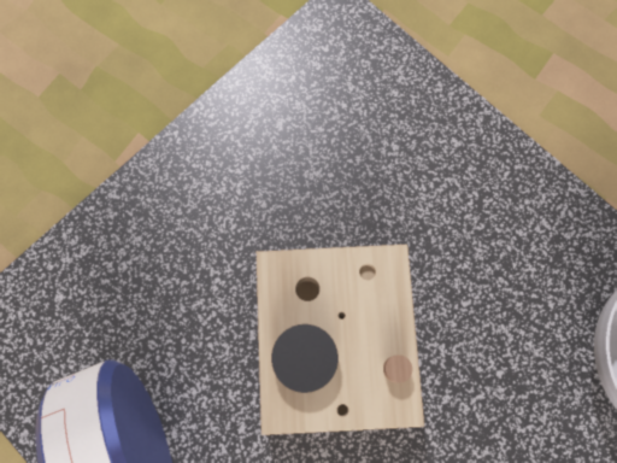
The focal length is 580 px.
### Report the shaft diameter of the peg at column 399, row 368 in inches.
0.5

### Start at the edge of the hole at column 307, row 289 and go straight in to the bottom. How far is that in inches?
0.6

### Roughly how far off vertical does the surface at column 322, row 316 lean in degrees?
90

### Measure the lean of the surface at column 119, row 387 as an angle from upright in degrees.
0

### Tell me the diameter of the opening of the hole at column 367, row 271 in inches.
0.4

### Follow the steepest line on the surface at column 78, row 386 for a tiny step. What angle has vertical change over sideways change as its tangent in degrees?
51

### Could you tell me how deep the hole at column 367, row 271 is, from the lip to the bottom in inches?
0.2

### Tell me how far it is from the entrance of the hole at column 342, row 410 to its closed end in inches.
0.4

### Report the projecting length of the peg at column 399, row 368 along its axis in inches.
0.4

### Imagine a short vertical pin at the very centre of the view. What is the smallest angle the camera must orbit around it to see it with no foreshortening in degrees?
76

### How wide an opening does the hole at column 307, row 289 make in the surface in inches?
0.5

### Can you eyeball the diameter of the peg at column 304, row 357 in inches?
1.3

